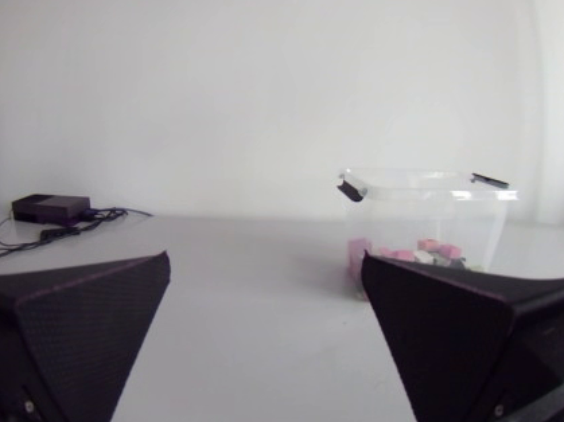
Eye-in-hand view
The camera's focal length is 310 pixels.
Q: Give me the depth of the point at <252, 348>.
A) 4.4 inches
B) 13.2 inches
C) 7.6 inches
D) 22.9 inches
A: B
Q: Give me the depth of the point at <338, 413>.
A) 9.5 inches
B) 48.8 inches
C) 28.3 inches
D) 16.4 inches
A: A
Q: Give me the depth of the point at <201, 129>.
A) 20.9 inches
B) 29.6 inches
C) 41.8 inches
D) 59.2 inches
A: B
